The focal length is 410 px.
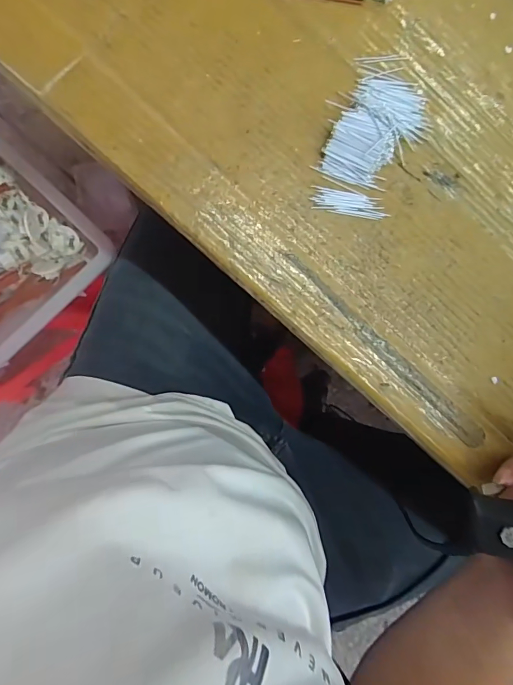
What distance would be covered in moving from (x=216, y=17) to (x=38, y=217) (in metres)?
0.366

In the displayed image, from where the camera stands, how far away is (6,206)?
0.545 m

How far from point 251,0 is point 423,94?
0.149m

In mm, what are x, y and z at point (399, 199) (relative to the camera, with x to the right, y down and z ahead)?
(111, -112, 301)

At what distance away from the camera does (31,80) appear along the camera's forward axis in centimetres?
28.1

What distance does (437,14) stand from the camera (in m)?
0.299

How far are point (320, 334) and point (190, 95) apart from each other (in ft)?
0.649

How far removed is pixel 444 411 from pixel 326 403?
0.271 metres

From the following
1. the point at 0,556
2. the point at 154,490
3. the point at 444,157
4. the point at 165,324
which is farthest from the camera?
the point at 165,324

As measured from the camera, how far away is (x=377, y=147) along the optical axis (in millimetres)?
283

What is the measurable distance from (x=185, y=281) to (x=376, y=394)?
38.8 centimetres

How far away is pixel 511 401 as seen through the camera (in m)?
0.314

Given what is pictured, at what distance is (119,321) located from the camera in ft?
1.549

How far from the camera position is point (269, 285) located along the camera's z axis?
0.971 ft

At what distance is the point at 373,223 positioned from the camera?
0.301 m

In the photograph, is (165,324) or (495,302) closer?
(495,302)

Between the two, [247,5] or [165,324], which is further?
[165,324]

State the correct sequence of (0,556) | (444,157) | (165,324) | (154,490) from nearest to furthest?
(0,556) < (154,490) < (444,157) < (165,324)

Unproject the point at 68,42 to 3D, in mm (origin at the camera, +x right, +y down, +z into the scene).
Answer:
(-131, -211, 280)

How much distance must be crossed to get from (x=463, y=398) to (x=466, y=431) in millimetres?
26

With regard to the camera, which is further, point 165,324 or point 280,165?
point 165,324

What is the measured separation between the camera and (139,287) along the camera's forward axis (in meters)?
0.467

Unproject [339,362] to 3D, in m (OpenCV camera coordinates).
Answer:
(0.062, 0.013, 0.303)
